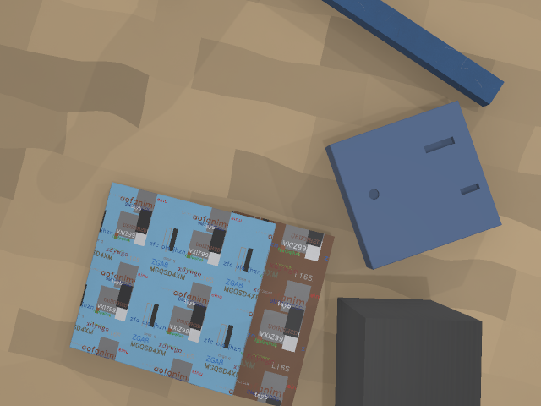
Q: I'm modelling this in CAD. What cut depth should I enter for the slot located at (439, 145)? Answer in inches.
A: 0.2
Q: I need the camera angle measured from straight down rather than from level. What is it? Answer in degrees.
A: 4
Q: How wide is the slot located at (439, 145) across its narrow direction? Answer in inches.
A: 0.2
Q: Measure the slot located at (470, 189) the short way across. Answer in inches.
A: 0.2
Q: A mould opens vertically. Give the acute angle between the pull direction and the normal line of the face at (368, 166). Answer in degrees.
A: 0
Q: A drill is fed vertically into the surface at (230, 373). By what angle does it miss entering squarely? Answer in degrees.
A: 10
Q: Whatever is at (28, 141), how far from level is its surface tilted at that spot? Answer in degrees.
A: 0
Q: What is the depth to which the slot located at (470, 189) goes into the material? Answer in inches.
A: 0.2
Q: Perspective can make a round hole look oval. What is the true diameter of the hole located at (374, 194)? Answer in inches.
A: 0.3
